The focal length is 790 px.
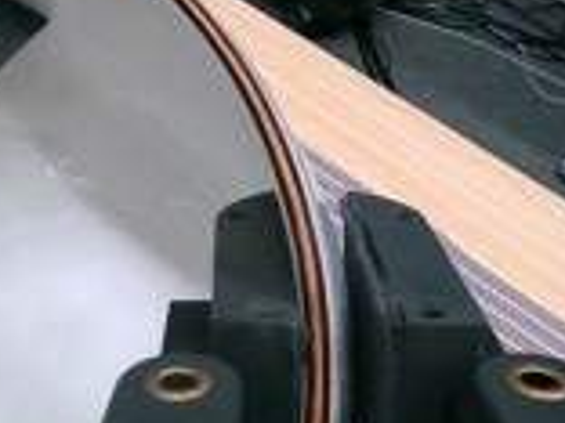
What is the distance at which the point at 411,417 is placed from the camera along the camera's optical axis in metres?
0.069

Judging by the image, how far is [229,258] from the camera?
7.9 centimetres

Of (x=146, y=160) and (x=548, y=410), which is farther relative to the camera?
(x=146, y=160)

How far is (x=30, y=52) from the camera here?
107 mm

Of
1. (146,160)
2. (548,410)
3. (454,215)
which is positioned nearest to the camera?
(548,410)

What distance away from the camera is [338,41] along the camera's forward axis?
6.056ft

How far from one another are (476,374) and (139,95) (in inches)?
2.34

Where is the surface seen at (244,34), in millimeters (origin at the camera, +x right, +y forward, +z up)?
(-25, 510, 115)

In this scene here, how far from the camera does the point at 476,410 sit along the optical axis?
6.3 centimetres

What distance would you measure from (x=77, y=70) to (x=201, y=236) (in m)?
0.030

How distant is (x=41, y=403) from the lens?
130mm

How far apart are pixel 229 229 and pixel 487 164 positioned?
415mm

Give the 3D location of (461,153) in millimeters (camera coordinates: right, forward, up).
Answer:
(107, 479, 35)

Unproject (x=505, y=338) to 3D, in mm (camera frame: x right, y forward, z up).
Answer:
(103, 372, -59)

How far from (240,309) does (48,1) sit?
51 mm

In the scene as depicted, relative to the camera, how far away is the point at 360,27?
187.5cm

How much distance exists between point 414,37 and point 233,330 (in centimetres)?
199.7

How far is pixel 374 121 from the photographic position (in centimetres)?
47.8

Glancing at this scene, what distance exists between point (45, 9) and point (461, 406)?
0.070 metres

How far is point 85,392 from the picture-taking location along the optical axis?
0.129 m

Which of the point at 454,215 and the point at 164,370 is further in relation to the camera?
the point at 454,215

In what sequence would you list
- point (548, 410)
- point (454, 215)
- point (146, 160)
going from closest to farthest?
point (548, 410)
point (146, 160)
point (454, 215)
